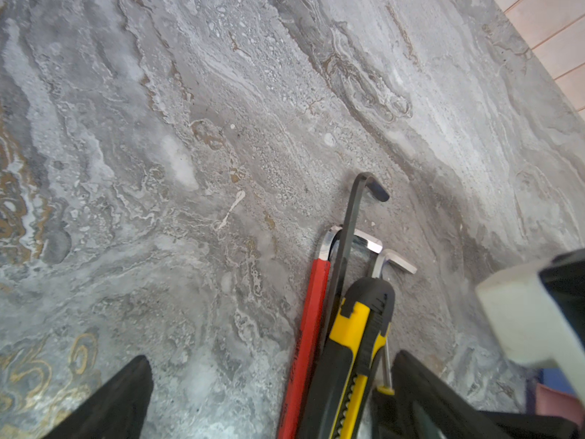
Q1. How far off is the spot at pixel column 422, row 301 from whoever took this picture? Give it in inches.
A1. It's roughly 8.4 inches from the lens.

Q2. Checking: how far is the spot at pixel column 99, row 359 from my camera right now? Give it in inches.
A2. It's roughly 4.3 inches from the lens.

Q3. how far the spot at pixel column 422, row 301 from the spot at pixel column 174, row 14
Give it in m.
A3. About 0.270 metres apart.

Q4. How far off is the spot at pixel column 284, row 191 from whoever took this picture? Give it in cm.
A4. I'd estimate 17.2 centimetres.

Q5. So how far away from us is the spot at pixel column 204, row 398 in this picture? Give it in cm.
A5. Its depth is about 12.6 centimetres.

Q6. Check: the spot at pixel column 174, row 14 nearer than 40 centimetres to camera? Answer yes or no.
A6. yes

